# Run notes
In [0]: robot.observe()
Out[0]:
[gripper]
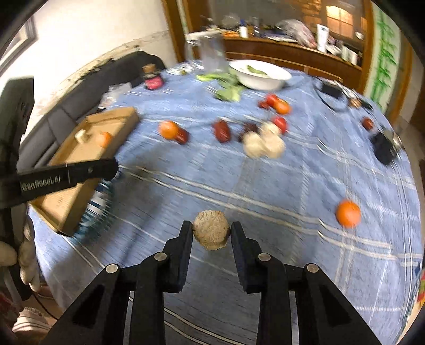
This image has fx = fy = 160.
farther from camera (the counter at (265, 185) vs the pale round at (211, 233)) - the counter
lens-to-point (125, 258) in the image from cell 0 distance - 6.6 inches
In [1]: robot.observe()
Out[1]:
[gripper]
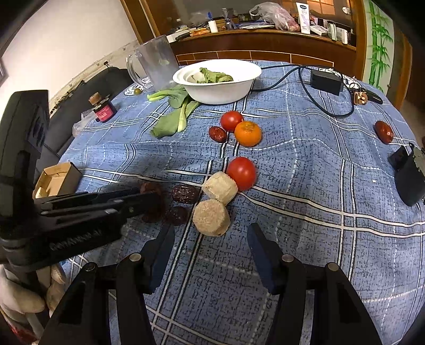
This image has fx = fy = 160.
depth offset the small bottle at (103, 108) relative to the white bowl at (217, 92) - 5.0 inches
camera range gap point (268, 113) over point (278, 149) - 2.0 inches
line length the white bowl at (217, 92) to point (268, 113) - 3.2 inches
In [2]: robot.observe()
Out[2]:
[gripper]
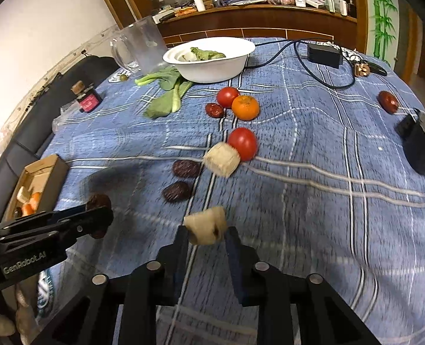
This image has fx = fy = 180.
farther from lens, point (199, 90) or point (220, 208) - point (199, 90)
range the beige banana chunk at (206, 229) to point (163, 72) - 12.5 inches
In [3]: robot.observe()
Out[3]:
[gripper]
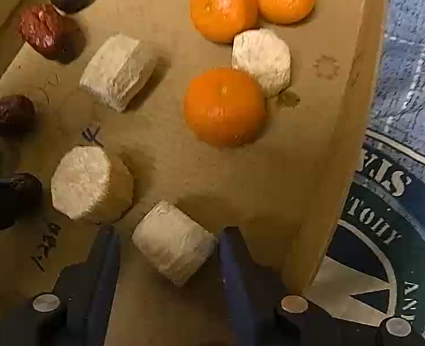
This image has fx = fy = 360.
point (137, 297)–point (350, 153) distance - 3.9 inches
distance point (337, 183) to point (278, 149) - 1.5 inches
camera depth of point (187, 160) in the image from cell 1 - 7.9 inches
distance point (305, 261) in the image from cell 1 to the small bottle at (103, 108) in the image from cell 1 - 20.3 inches
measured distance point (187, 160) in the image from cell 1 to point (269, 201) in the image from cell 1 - 4.3 inches
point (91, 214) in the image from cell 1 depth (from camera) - 3.0 inches
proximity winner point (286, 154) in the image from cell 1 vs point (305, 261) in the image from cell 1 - point (305, 261) in the image from cell 1
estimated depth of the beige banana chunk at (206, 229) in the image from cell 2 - 4.7 inches
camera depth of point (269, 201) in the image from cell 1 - 5.8 inches
